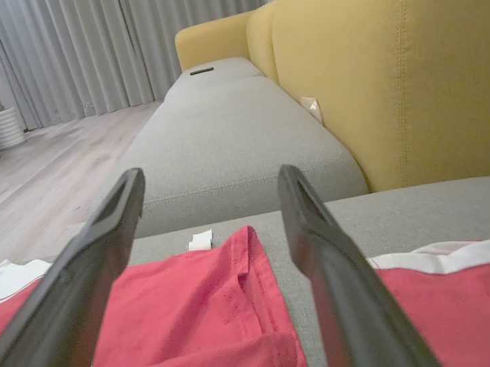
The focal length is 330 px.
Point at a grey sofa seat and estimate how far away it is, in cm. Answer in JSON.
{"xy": [229, 128], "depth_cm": 83.0}
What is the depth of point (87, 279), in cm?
7.0
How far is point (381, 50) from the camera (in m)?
0.51
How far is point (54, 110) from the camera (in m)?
4.02
